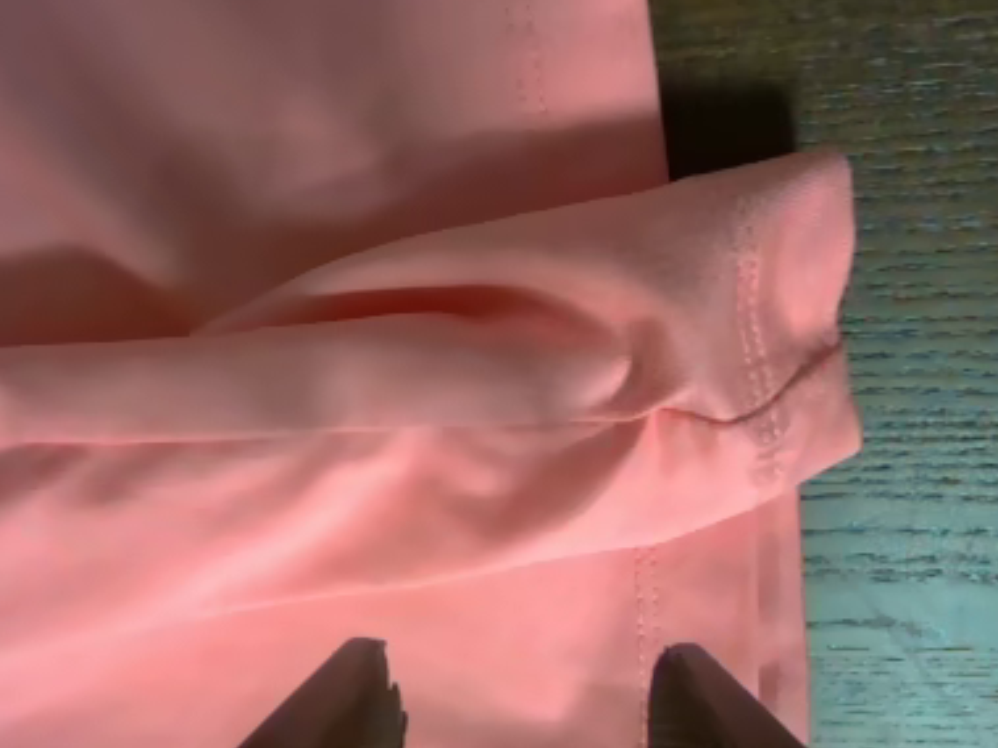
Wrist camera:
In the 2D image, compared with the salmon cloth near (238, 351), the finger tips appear lower.
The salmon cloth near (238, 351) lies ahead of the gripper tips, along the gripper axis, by 4.3 cm.
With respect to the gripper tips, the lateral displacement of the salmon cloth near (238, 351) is 4.1 cm left.
